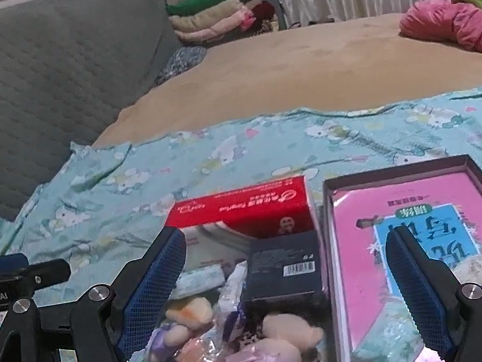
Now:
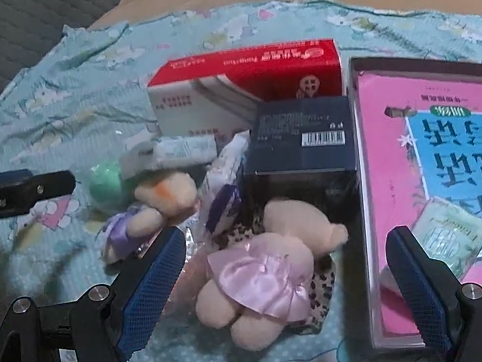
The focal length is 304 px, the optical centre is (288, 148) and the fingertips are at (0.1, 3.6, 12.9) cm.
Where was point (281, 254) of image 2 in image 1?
[275, 353]
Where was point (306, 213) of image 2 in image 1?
[292, 322]
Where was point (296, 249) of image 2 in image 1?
[286, 349]
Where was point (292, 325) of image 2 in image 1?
out of view
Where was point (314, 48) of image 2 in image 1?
[289, 190]
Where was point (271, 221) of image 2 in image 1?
[267, 330]
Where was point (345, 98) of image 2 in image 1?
[315, 232]
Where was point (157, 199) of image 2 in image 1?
[183, 319]
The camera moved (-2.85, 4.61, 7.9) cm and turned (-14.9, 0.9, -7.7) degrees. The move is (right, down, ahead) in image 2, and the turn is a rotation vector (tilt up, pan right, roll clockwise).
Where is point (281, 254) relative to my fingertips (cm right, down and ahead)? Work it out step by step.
Match in image 1: (275, 353)
Lens distortion: too large to triangulate
Depth by eye ≈ 16.5 cm
Right of the camera ≈ -0.4 cm
Down from the camera ≈ 6.0 cm
From the fingertips = (right, down, depth) - fingertips = (-0.4, 6.0, 16.5) - (0.1, 3.6, 12.9) = (-0.5, 2.4, 3.6) cm
Between the fingers? no
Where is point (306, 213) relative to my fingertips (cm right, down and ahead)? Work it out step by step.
Match in image 1: (292, 322)
Lens distortion: too large to triangulate
Depth by eye ≈ 18.9 cm
Right of the camera = (x - centre x) * depth / focal length = (306 - 288) * 18.9 / 304 = 1.1 cm
Down from the camera = (y - centre y) * depth / focal length = (213 - 148) * 18.9 / 304 = 4.0 cm
From the fingertips = (right, down, depth) - fingertips = (1.1, 4.0, 18.9) - (0.1, 3.6, 12.9) = (1.0, 0.4, 6.0) cm
Between the fingers? no
